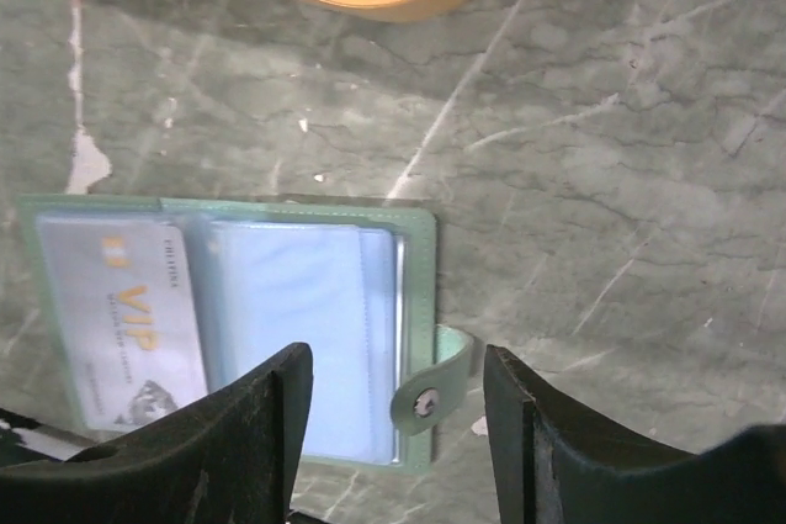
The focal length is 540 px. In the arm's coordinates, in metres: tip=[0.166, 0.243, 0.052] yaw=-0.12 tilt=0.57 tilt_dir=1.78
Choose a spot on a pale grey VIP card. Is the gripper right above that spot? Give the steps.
Pale grey VIP card: at (115, 253)
Spot straight below the gripper: (424, 312)
Offset right in the picture ≈ -0.112 m
Offset up in the picture ≈ 0.019 m
Picture right, in the arm's axes = (cos(yaw), sin(yaw)) = (cos(-0.12), sin(-0.12)) = (0.993, -0.120)
Picture up, in the arm's axes = (-sin(yaw), cos(yaw)) = (0.120, 0.993)
Move = offset right × picture right + offset up × picture up = -0.112 × (0.993, -0.120) + 0.019 × (0.120, 0.993) = (-0.109, 0.032) m
Goal = tip + move = (0.166, 0.243) + (-0.109, 0.032) = (0.057, 0.275) m
Distance to move = √((-0.109)² + 0.032²) = 0.114 m
Lined up (within 0.02 m)? 0.114 ≥ 0.02, so no
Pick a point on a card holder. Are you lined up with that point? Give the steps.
Card holder: at (282, 274)
Spot straight below the gripper: (424, 312)
Offset right in the picture ≈ -0.048 m
Offset up in the picture ≈ 0.013 m
Picture right, in the arm's axes = (cos(yaw), sin(yaw)) = (cos(-0.12), sin(-0.12)) = (0.993, -0.120)
Picture up, in the arm's axes = (-sin(yaw), cos(yaw)) = (0.120, 0.993)
Move = offset right × picture right + offset up × picture up = -0.048 × (0.993, -0.120) + 0.013 × (0.120, 0.993) = (-0.046, 0.019) m
Goal = tip + move = (0.166, 0.243) + (-0.046, 0.019) = (0.120, 0.262) m
Distance to move = √((-0.046)² + 0.019²) = 0.050 m
Lined up (within 0.02 m)? 0.050 ≥ 0.02, so no
